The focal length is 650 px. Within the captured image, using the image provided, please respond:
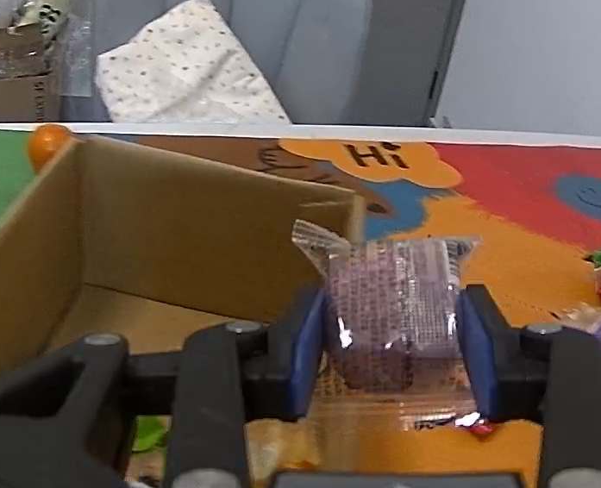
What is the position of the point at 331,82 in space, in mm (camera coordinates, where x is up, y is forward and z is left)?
(271, 1058, -50)

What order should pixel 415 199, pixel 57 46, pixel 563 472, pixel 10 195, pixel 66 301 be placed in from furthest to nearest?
pixel 57 46 → pixel 415 199 → pixel 10 195 → pixel 66 301 → pixel 563 472

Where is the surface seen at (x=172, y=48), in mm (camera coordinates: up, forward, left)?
(312, 1008, 217)

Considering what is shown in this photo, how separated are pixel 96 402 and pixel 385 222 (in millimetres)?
429

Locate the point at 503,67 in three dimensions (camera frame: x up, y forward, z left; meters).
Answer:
(0.527, 1.817, -0.607)

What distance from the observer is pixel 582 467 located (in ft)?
0.211

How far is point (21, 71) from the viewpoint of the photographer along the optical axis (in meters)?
1.597

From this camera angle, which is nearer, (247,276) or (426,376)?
(426,376)

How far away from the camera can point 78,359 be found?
0.097m

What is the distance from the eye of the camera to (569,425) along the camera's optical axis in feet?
0.241

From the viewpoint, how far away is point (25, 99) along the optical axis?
164.9cm

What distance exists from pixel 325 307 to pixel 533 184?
50.2 cm

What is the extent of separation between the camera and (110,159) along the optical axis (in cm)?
33.1

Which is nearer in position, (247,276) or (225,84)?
(247,276)

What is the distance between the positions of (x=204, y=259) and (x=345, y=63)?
75.7 centimetres

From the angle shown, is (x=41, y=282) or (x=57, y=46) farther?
(x=57, y=46)

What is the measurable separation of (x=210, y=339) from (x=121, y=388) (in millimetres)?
17

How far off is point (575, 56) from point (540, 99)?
18.8cm

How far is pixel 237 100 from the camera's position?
1.046 meters

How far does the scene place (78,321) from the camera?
350 mm

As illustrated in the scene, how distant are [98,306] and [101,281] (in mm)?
18

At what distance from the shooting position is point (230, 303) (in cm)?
37.3

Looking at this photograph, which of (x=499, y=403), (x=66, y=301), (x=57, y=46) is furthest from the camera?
(x=57, y=46)
